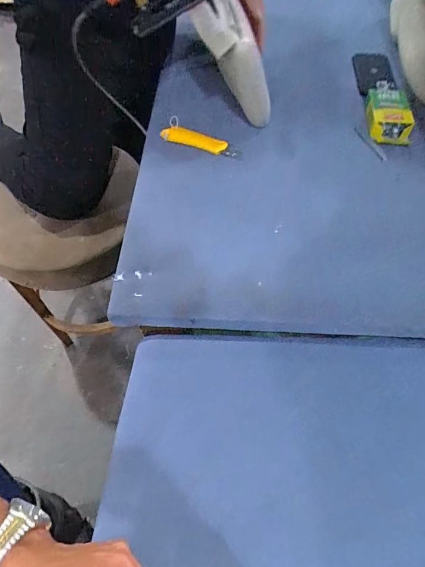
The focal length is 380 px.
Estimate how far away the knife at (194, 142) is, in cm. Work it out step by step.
Opposite edges: (160, 131), (237, 153)
Actual size parallel to the image plane ≈ 15.7 cm
Apparent size = √((237 − 160)² + (153 − 131)²) = 80 px
Distance = focal length × actual size / apparent size = 380 × 15.7 / 80 = 74.6 cm
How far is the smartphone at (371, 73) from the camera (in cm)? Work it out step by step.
Opposite edges: (354, 54), (366, 96)
Actual size parallel to the image plane ≈ 9.5 cm
Apparent size = √((366 − 354)² + (96 − 54)²) = 44 px
Distance = focal length × actual size / apparent size = 380 × 9.5 / 44 = 82.0 cm
